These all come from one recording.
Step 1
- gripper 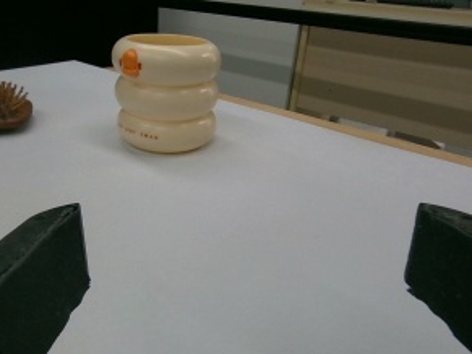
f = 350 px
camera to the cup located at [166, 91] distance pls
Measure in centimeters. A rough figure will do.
31 cm.
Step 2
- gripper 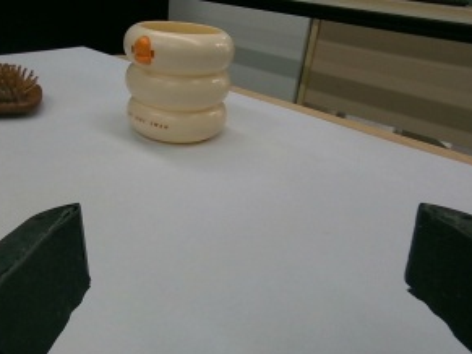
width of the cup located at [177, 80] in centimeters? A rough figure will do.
10 cm.
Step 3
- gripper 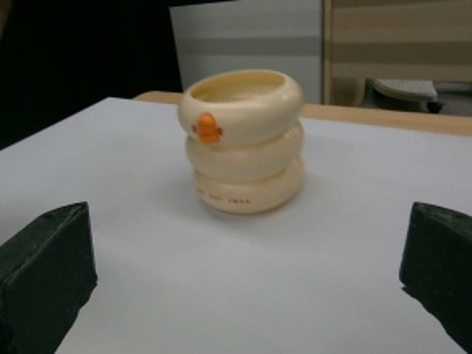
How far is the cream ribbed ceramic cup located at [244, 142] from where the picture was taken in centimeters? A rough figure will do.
26 cm.
